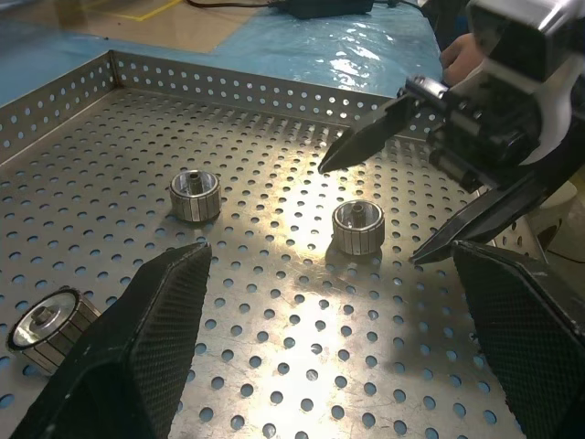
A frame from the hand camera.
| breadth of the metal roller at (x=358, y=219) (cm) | 3 |
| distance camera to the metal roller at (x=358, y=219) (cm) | 26 |
